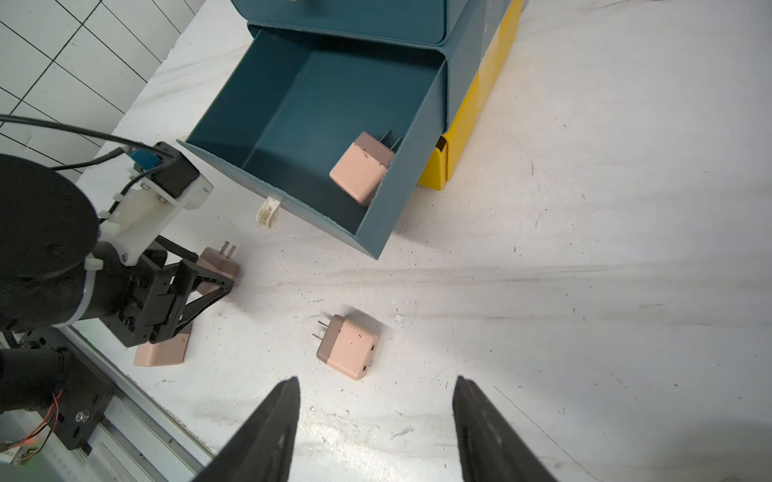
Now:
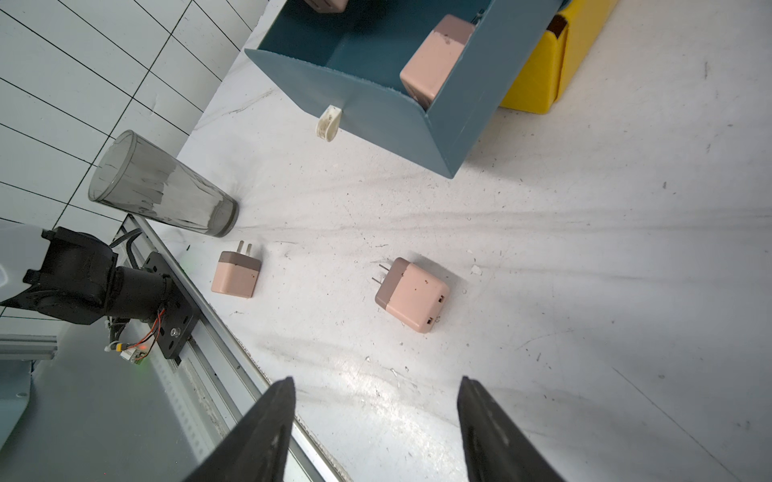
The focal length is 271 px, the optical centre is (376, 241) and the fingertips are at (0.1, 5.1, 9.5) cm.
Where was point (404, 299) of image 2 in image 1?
[342, 353]
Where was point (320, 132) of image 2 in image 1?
[261, 221]
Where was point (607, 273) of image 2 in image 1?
[486, 315]
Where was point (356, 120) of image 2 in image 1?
[292, 210]
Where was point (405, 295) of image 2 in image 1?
[342, 349]
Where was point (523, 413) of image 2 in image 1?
[439, 431]
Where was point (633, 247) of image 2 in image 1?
[500, 294]
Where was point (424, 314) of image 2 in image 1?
[360, 364]
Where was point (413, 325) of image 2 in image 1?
[351, 375]
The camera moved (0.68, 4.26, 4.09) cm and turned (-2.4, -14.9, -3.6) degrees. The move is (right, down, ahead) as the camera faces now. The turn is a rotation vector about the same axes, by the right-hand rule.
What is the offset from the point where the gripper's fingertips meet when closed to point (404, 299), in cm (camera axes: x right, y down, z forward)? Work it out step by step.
In image 1: (342, 353)
Lens distortion: small, but non-square pixels can throw off triangulation
Depth by eye ≈ 20.9 cm
Right of the camera ≈ 2.2 cm
Down from the camera ≈ 4.2 cm
From the fingertips = (right, down, depth) − fingertips = (2.2, 4.2, 20.9) − (0.1, 5.1, 9.5) = (2.1, -0.9, 11.4) cm
Between the fingers? no
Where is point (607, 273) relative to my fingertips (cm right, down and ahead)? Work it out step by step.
In image 1: (486, 315)
Lens distortion: small, but non-square pixels can throw off triangulation
Depth by eye ≈ 17.8 cm
Right of the camera ≈ 15.3 cm
Down from the camera ≈ 2.0 cm
From the fingertips = (right, down, depth) − fingertips = (15.3, 2.0, 17.8) − (0.1, 5.1, 9.5) = (15.2, -3.1, 8.3) cm
Between the fingers? no
